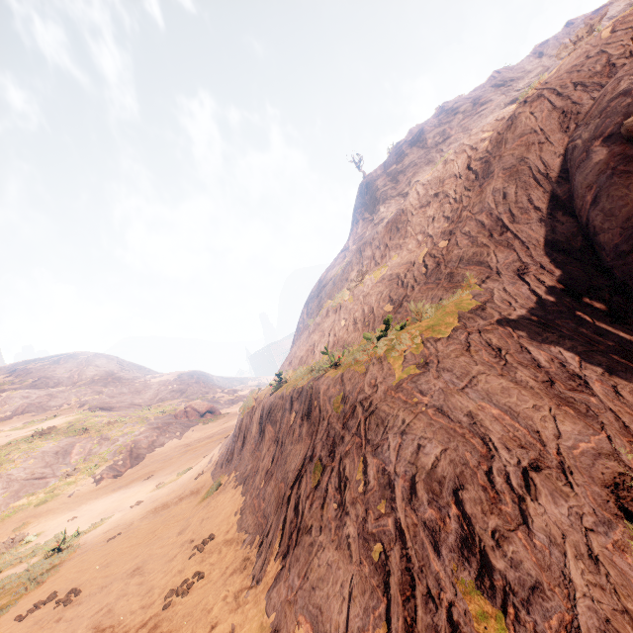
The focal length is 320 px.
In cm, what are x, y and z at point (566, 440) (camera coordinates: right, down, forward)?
(282, 140, 358)

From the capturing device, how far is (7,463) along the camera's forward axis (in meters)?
25.0

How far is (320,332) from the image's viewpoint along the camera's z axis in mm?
12883

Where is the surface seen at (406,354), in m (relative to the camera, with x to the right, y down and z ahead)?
(1.56, 0.66, 5.50)

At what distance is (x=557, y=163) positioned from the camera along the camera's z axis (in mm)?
7555

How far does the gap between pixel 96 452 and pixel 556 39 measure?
56.9m

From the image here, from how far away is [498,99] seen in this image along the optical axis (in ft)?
97.1

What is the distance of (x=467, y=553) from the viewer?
2.97 m

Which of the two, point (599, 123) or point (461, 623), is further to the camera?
point (599, 123)

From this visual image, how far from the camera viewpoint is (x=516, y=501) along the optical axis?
10.2 ft

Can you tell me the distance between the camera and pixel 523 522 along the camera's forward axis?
2.97 metres

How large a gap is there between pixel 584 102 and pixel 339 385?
8.83 meters

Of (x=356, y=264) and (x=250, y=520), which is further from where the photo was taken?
(x=356, y=264)

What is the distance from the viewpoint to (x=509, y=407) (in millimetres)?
3984

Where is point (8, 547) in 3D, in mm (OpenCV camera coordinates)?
(-14936, 11196, 15344)

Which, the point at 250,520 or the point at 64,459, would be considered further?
the point at 64,459

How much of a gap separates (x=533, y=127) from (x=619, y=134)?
2459 mm

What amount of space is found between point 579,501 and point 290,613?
3276 mm

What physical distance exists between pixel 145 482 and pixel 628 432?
71.6 ft

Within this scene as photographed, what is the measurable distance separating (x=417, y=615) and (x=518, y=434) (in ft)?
6.93

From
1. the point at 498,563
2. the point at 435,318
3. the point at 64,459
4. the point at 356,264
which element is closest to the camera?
the point at 498,563

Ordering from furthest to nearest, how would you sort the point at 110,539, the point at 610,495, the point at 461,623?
the point at 110,539
the point at 610,495
the point at 461,623

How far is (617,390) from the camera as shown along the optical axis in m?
4.15
